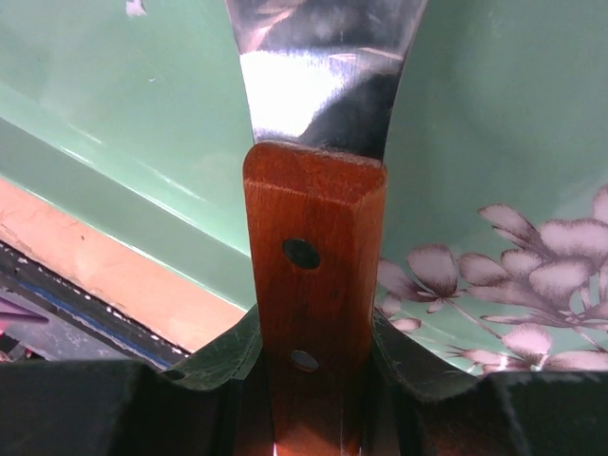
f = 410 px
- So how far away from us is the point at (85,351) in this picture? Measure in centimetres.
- The point at (85,351) sits about 49.4 centimeters away.
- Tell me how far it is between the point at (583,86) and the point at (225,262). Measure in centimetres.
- My estimate is 12.5 centimeters.
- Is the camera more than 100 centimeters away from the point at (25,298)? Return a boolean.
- false
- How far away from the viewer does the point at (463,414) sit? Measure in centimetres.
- Estimated at 4.1 centimeters.
